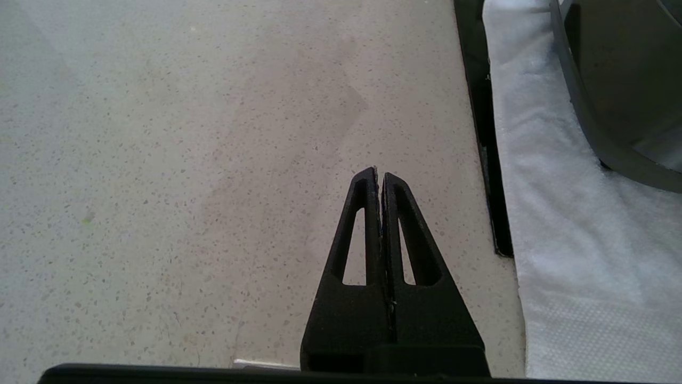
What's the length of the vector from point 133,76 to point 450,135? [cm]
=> Taking depth into account, point 133,76 and point 450,135 are 30.8 cm apart.
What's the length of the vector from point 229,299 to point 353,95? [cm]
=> Taking depth into account, point 229,299 and point 353,95 are 21.1 cm apart.
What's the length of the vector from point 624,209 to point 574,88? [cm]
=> Taking depth into account, point 624,209 and point 574,88 are 10.6 cm apart.
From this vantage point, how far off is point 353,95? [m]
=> Point 353,95 appears at a camera distance of 0.332 m.
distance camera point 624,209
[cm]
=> Relative to the camera, point 624,209 sits at a depth of 27.7 cm.
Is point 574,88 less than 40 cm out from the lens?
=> yes
